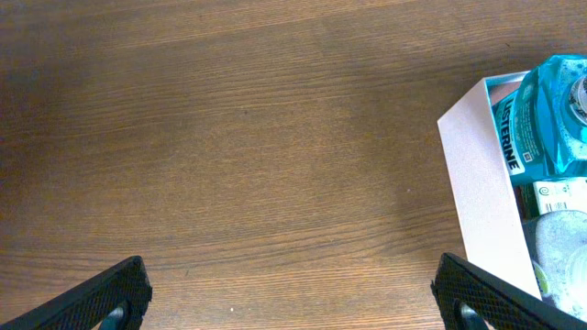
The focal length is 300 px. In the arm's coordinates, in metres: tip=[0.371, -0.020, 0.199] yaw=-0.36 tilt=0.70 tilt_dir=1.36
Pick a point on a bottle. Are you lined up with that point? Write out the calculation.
Bottle: at (541, 114)
Where the gripper would land, going straight down: (319, 247)
Gap right in the picture ≈ 0.141 m
Gap up in the picture ≈ 0.084 m
Picture right, in the arm's axes = (cos(yaw), sin(yaw)) = (cos(-0.36), sin(-0.36)) = (0.936, -0.352)
Picture up, in the arm's axes = (-sin(yaw), cos(yaw)) = (0.352, 0.936)
Move = gap right × picture right + gap up × picture up = 0.141 × (0.936, -0.352) + 0.084 × (0.352, 0.936) = (0.162, 0.029) m
Goal = tip + move = (0.371, -0.020) + (0.162, 0.029) = (0.533, 0.009) m
Length of the move = √(0.162² + 0.029²) = 0.165 m
Lined up (within 0.02 m)? 0.165 ≥ 0.02, so no
